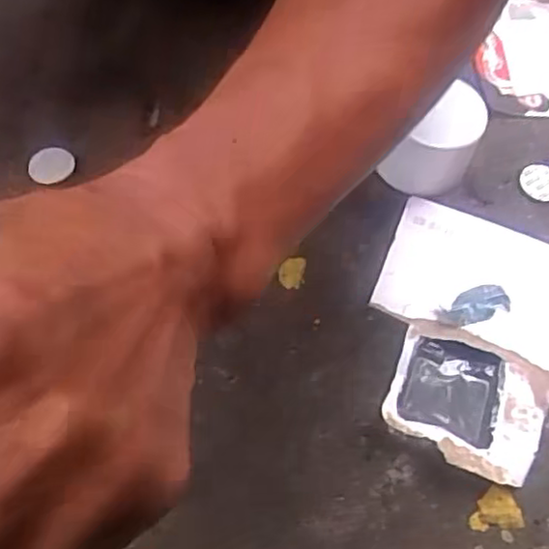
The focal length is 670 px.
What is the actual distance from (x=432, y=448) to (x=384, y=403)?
0.03 metres

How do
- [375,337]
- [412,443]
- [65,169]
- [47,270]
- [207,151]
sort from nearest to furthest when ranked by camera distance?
1. [47,270]
2. [207,151]
3. [412,443]
4. [375,337]
5. [65,169]

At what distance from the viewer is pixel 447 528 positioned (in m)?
0.31

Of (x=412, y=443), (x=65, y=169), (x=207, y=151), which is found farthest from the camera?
(x=65, y=169)

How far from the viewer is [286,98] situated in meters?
0.21

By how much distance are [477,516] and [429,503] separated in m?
0.02

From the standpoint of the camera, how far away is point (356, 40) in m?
0.23

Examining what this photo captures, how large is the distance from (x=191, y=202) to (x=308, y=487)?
0.607 feet

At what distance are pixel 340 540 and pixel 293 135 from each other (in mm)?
197

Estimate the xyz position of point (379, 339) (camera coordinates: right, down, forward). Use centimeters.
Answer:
(5.7, 3.6, 36.3)

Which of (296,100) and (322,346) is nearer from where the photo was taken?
(296,100)

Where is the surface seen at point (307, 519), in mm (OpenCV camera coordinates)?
(16, 118, 311)

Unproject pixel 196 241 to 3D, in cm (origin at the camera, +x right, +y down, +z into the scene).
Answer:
(-2.1, -0.9, 18.5)

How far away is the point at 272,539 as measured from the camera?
0.31m

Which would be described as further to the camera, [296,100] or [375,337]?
[375,337]

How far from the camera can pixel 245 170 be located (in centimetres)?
20.0

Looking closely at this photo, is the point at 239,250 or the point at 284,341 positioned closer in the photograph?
the point at 239,250

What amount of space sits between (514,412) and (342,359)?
0.09 m

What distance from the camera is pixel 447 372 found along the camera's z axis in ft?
1.17

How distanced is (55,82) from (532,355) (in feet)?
1.12

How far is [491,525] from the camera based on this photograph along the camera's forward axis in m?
0.32

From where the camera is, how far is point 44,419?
129 millimetres

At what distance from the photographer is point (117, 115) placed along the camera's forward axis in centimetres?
44.0
